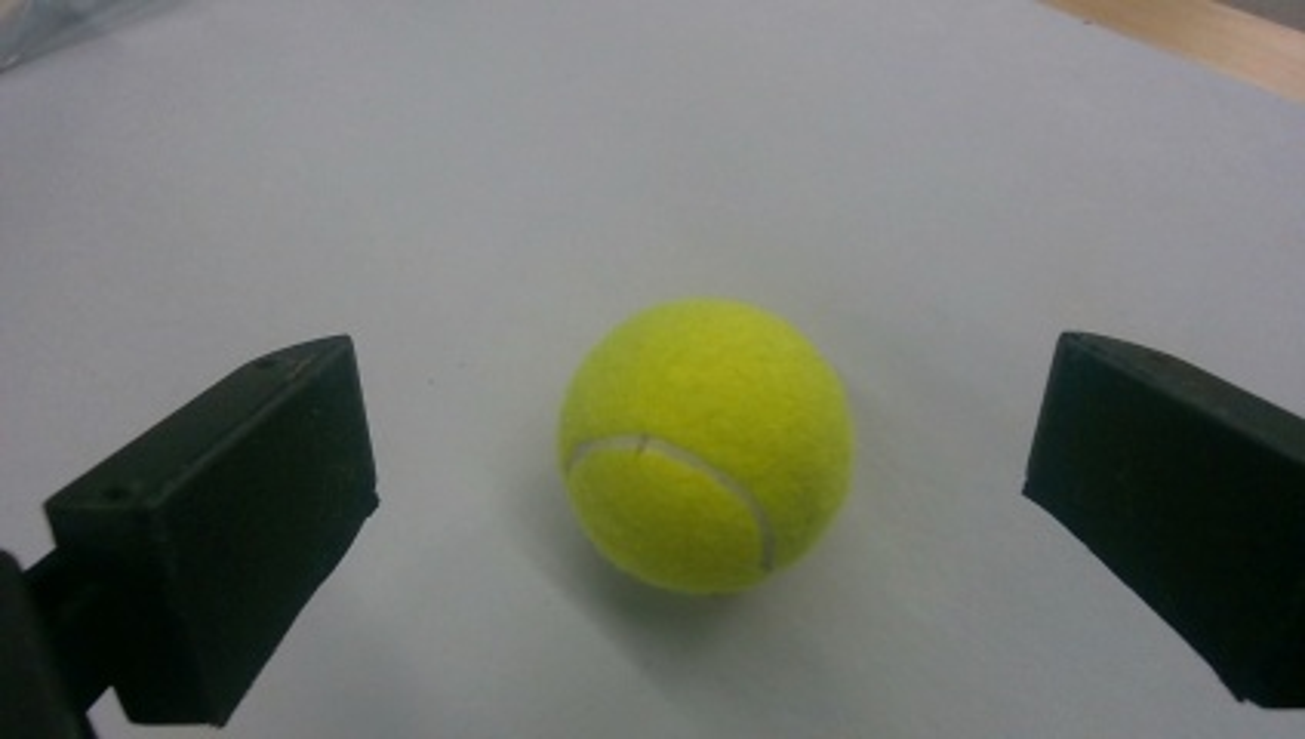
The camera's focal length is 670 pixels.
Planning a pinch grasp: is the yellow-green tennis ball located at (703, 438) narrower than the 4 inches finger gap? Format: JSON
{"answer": true}
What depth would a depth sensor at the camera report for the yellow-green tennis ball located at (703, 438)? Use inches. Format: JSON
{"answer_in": 4.9}
